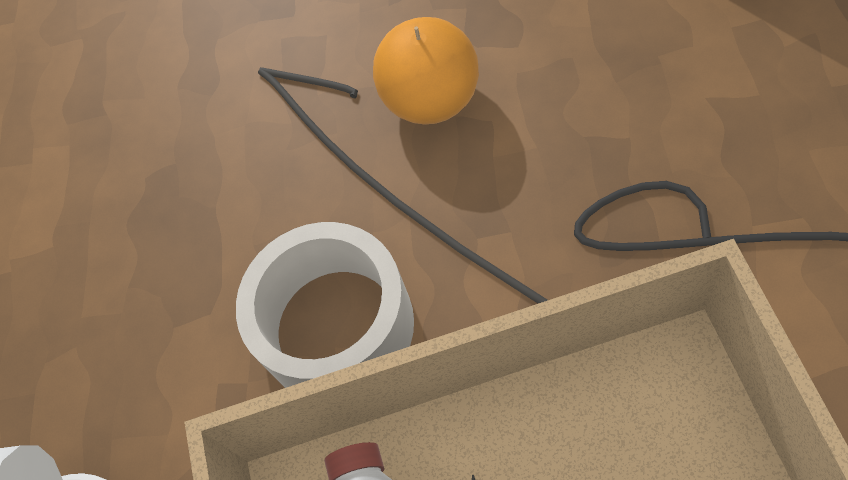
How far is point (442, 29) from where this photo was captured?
0.54m

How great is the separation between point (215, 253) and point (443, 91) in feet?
0.61

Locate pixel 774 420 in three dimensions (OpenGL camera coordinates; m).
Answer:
(0.184, -0.095, -0.438)

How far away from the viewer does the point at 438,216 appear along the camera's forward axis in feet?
1.80

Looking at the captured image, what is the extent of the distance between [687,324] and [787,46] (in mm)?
222

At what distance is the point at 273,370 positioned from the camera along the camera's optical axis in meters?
0.47

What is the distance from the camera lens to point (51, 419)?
52.3 centimetres

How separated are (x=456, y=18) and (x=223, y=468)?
14.39 inches

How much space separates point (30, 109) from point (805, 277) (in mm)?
566

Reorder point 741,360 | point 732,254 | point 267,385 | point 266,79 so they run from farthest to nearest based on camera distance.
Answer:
point 266,79
point 267,385
point 741,360
point 732,254

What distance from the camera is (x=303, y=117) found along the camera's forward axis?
59.7 cm

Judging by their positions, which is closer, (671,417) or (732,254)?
(732,254)

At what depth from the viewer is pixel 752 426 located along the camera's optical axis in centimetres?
45.8

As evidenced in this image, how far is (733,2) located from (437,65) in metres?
0.23

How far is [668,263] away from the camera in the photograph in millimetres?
431

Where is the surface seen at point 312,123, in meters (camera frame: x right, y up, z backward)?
(-0.079, 0.083, -0.593)

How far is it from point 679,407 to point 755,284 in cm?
9.0

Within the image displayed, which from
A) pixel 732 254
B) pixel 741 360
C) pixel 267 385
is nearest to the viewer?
pixel 732 254

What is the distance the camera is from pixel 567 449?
46.6 centimetres

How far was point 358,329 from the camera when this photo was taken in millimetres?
521

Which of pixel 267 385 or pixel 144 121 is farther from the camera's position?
pixel 144 121

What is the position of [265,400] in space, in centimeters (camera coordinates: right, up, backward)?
(-8.2, -8.3, -42.9)
